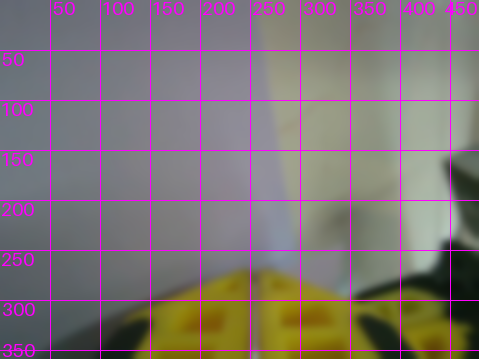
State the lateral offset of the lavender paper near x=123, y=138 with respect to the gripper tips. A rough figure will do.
3cm left
